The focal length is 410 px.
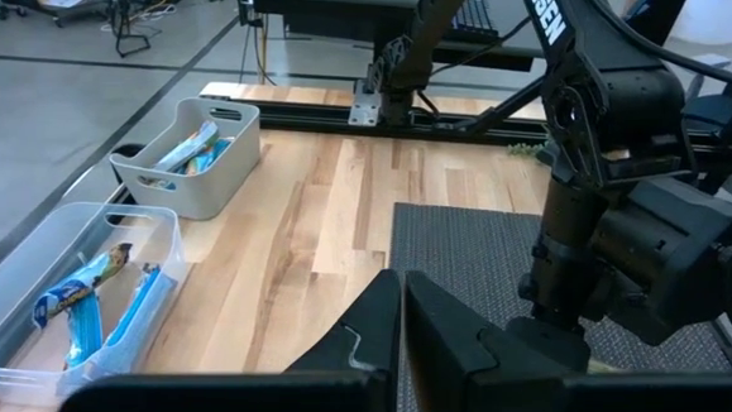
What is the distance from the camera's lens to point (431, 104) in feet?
2.481

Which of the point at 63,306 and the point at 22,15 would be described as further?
the point at 22,15

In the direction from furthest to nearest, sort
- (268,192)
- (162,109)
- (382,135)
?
(162,109), (382,135), (268,192)

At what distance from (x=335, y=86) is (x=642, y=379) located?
2.961 meters

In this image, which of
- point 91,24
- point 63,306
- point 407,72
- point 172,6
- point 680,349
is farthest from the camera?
point 172,6

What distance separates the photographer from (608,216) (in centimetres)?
26.1

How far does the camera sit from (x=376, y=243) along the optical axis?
1.750 feet

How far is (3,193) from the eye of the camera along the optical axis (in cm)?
188.3

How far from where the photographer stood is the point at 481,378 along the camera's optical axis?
0.183 feet

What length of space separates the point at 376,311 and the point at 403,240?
1.519 feet

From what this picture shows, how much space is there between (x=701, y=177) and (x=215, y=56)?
320.5cm

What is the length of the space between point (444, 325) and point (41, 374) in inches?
15.91

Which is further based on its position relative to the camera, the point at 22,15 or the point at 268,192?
the point at 22,15

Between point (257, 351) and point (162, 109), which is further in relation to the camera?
point (162, 109)

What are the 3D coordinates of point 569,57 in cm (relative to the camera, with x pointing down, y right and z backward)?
(-9.6, 13.2, -26.7)

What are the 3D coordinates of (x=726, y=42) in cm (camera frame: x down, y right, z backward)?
(-130.7, 287.7, -329.0)

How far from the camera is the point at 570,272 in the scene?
1.009 feet

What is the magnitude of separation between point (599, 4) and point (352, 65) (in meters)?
3.043

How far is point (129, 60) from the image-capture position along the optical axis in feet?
10.122

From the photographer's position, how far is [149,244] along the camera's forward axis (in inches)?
20.24

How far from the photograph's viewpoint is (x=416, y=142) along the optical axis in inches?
28.66

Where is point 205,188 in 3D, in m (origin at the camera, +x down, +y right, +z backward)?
(-0.022, -0.207, -0.526)

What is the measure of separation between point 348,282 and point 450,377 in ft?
1.393
